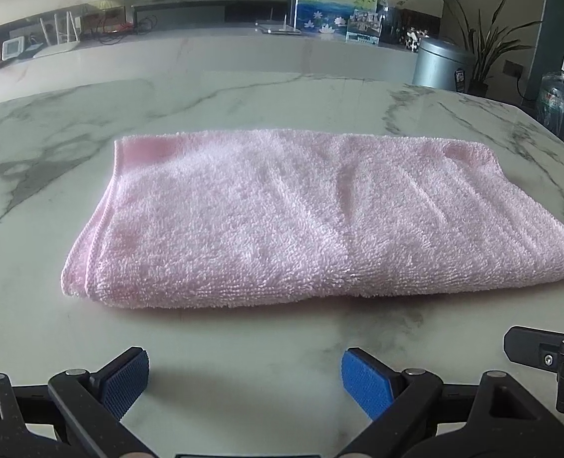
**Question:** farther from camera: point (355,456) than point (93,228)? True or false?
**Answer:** false

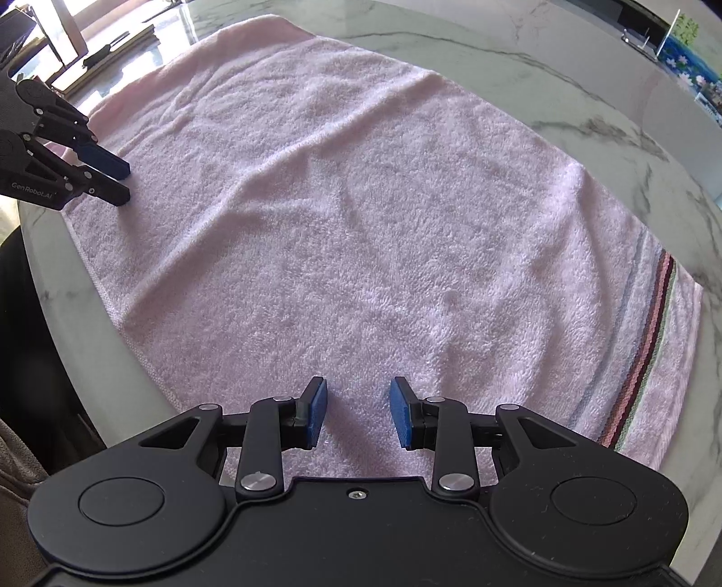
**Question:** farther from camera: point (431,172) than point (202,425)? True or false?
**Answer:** true

